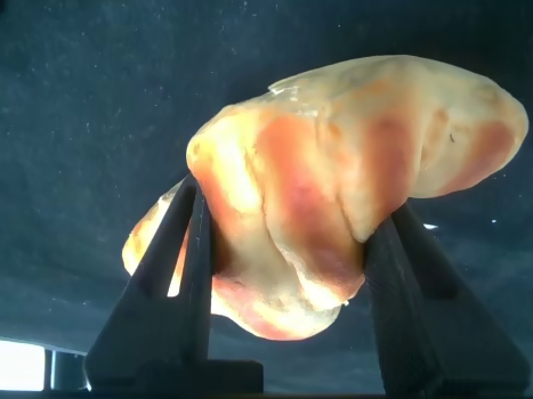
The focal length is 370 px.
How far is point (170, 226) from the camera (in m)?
0.112
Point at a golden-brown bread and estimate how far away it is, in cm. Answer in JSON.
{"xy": [374, 131], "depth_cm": 9.6}
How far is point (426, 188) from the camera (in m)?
0.110
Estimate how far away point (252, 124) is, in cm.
10.2
